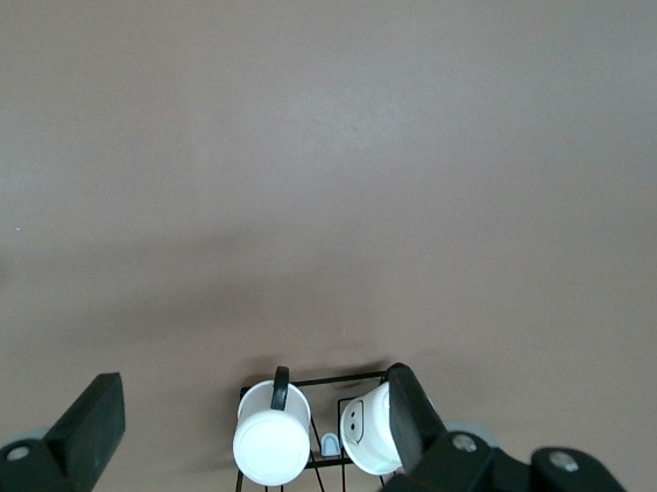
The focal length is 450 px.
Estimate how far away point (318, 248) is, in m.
0.625
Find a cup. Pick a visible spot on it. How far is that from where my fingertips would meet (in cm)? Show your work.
Where the fingertips would meet: at (257, 378), depth: about 16.4 cm
Cup: at (273, 433), depth: about 50.0 cm
Ahead = object depth - fingertip depth = 50.0 - 16.4 = 33.6 cm
Right of the fingertips: about -0.5 cm
Down from the fingertips: about 18.4 cm
Distance = sqrt(ahead^2 + right^2 + down^2) = sqrt(33.6^2 + (-0.5)^2 + 18.4^2) = 38.3 cm
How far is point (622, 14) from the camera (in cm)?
59.1
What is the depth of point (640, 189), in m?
0.618
